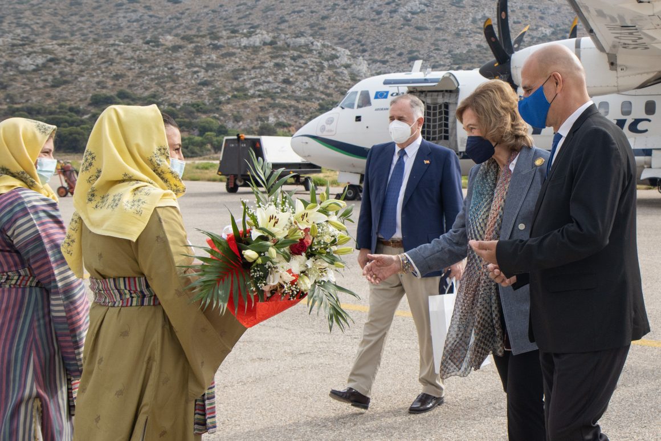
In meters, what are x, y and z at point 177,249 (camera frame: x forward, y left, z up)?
(2.39, 0.57, -0.11)

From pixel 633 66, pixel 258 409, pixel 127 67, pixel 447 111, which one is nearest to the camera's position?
pixel 258 409

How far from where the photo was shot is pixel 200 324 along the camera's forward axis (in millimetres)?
2492

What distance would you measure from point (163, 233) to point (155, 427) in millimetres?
741

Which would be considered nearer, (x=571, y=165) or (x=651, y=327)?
(x=571, y=165)

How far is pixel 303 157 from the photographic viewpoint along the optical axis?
18953 millimetres

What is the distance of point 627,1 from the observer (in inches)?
451

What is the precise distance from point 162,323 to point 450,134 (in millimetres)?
15704

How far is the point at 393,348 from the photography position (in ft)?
17.7

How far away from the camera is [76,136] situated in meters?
55.2

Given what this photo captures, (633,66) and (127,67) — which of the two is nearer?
(633,66)

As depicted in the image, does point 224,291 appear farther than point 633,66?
No

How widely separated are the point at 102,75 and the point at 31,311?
78.0 metres

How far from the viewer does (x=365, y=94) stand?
17.4m

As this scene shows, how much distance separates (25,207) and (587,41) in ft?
47.7

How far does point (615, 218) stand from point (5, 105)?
7139 cm

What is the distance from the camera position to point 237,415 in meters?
4.09

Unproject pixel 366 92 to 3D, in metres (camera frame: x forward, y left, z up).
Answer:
(17.42, -0.98, 3.46)

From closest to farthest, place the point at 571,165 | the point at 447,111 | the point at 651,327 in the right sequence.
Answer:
1. the point at 571,165
2. the point at 651,327
3. the point at 447,111

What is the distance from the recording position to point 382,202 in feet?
14.7

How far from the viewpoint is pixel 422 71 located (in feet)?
60.4

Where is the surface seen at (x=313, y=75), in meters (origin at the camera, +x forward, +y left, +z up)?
(76.00, 2.05, 17.13)

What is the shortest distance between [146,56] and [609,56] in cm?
7273
